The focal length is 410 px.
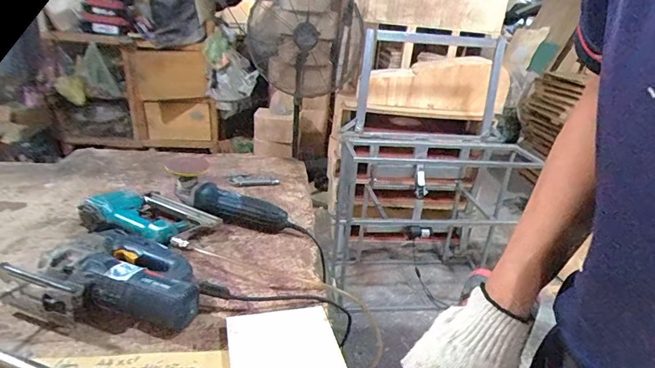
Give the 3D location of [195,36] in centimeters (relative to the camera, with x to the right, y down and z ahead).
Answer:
(-76.9, -85.7, 240.0)

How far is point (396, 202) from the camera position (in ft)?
6.703

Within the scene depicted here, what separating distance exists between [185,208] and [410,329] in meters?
1.100

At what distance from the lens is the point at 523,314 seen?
0.324 m

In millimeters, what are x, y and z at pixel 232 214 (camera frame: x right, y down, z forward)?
(-195, 63, 839)

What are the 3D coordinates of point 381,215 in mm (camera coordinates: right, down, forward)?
(265, 156, 1979)

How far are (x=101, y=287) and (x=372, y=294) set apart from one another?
4.424 feet

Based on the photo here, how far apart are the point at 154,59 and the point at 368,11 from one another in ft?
4.784

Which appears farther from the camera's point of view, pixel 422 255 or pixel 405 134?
pixel 422 255

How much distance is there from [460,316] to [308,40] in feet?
6.370

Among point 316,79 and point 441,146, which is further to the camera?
point 316,79

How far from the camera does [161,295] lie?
56.6 centimetres

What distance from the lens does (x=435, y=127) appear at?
1940mm

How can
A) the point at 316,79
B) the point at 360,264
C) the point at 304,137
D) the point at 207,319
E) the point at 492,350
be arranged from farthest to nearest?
1. the point at 304,137
2. the point at 316,79
3. the point at 360,264
4. the point at 207,319
5. the point at 492,350

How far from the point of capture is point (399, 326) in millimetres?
1601

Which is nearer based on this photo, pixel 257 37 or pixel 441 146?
pixel 441 146

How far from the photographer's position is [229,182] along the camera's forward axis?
3.338 feet

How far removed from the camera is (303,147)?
271.9 centimetres

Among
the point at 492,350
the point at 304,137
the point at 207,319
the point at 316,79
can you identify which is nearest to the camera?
the point at 492,350

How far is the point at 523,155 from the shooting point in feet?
5.591

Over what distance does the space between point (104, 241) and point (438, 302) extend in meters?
1.413

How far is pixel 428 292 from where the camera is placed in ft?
5.901

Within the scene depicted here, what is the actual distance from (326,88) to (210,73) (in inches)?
27.76
